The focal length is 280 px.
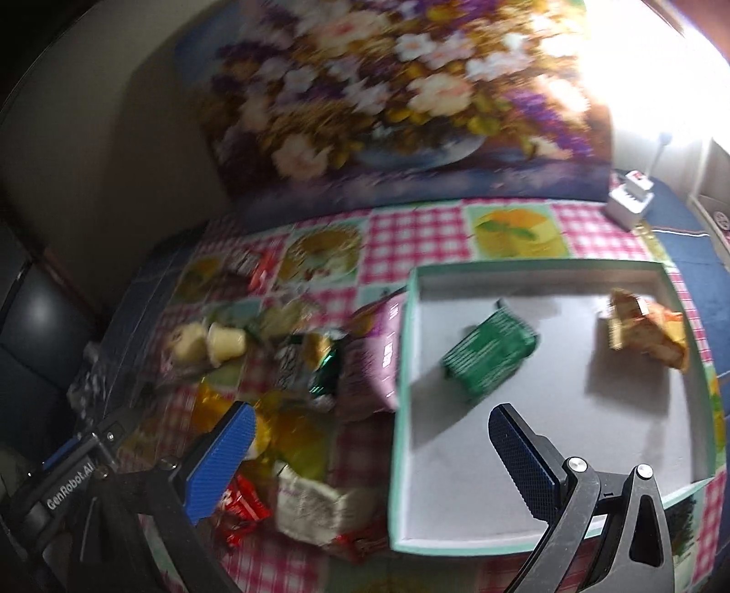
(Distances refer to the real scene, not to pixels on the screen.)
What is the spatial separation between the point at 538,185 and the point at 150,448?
61.6 centimetres

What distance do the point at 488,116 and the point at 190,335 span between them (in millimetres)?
444

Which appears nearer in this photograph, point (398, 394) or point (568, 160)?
point (398, 394)

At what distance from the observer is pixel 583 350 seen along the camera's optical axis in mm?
189

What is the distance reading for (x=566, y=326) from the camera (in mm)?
206

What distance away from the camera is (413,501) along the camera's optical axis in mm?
172

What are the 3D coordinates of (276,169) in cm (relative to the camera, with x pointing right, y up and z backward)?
(-13.4, 21.9, -34.4)

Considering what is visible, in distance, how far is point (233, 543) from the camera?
0.172m

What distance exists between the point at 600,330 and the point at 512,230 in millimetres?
152

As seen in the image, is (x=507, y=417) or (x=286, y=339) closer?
(x=507, y=417)

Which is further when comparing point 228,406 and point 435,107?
point 435,107

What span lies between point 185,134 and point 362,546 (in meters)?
0.685

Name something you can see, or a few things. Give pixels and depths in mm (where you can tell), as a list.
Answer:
- flower painting (402, 101): 256 mm
- mint-edged tray (406, 365): 212 mm
- green packet (491, 356): 189 mm
- orange packet (648, 333)
- pudding cup (226, 342): 272 mm

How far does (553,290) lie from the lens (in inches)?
8.92

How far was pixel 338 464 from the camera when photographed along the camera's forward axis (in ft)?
0.668

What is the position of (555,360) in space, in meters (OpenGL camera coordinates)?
(0.153, -0.032, -0.194)

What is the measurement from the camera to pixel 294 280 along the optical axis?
331 millimetres

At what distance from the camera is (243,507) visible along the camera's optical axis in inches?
6.52
